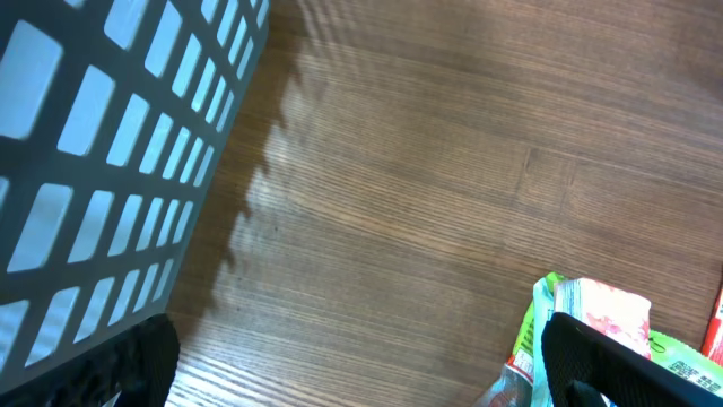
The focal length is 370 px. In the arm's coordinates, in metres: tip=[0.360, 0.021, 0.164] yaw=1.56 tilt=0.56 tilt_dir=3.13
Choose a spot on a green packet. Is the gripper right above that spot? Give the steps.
Green packet: at (676, 356)
Where the gripper would land: (360, 274)
Error right in the image ≈ 0.219 m
Error up in the image ≈ -0.054 m
Image right, in the arm's axes = (cos(yaw), sin(yaw)) = (cos(1.56), sin(1.56)) = (0.011, 1.000)
Image up, in the arm's axes = (-sin(yaw), cos(yaw)) = (-1.000, 0.011)
Move = error right · image right + error up · image up = 0.219 · (0.011, 1.000) + (-0.054) · (-1.000, 0.011) = (0.056, 0.218) m
New position = tip + move = (0.360, 0.021) + (0.056, 0.218) = (0.416, 0.239) m
Length of the move = √(0.056² + 0.218²) = 0.225 m
Lined up (within 0.02 m)? 0.225 ≥ 0.02, so no
